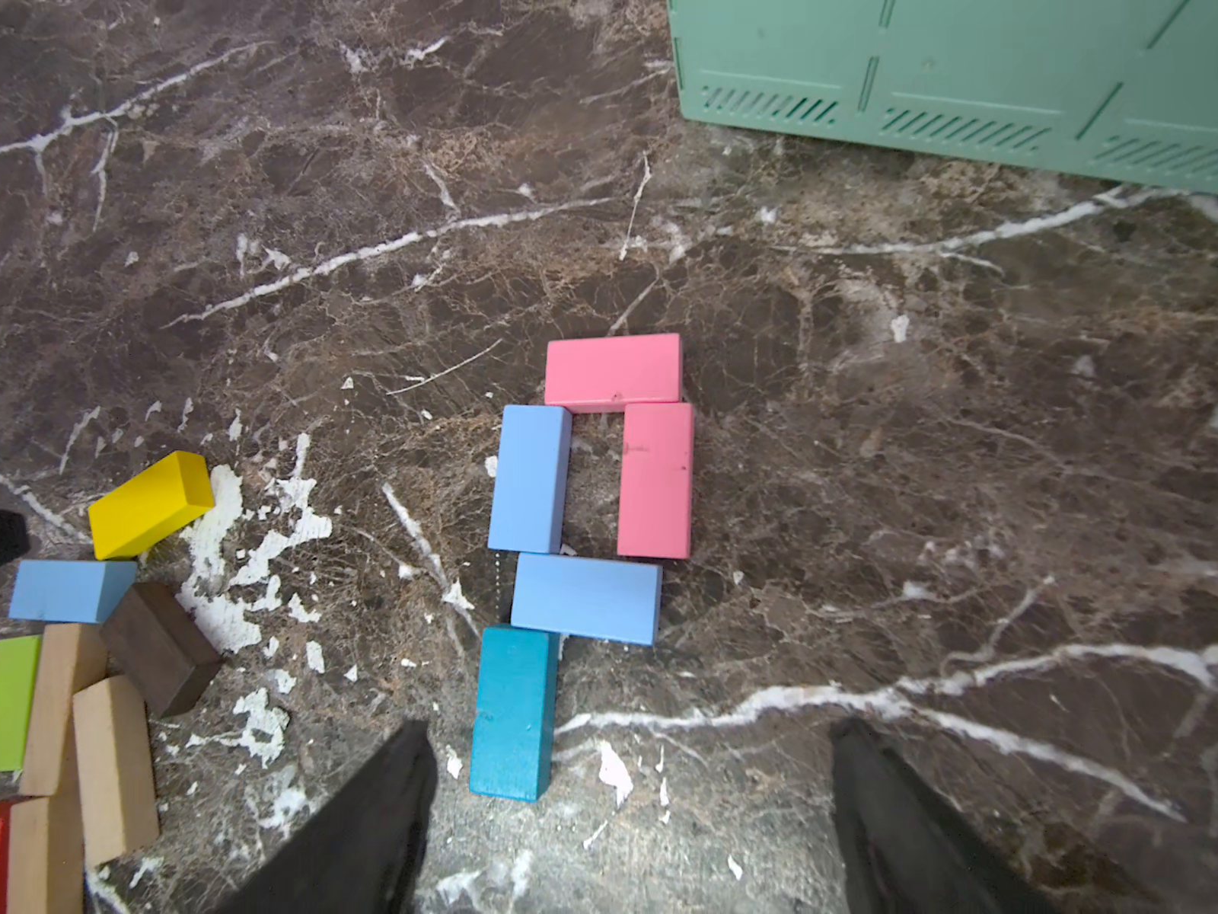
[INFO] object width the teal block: 3 centimeters.
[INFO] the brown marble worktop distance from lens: 21 centimeters.
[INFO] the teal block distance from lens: 21 centimeters.
